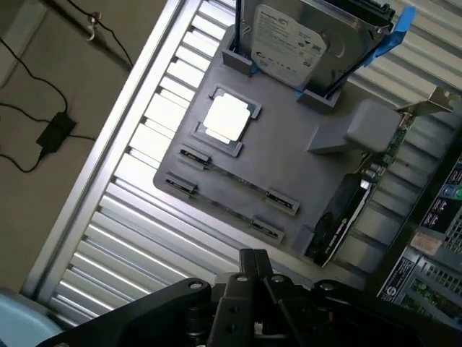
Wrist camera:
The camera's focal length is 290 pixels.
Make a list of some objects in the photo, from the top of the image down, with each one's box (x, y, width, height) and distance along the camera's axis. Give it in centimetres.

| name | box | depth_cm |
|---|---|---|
| silver hard drive | [240, 0, 155, 95] | 22.3 |
| light blue plastic object | [363, 7, 53, 60] | 17.1 |
| gray plastic tray | [154, 31, 223, 224] | 32.5 |
| black power adapter | [36, 112, 41, 49] | 118.5 |
| black graphics card | [305, 174, 66, 93] | 25.5 |

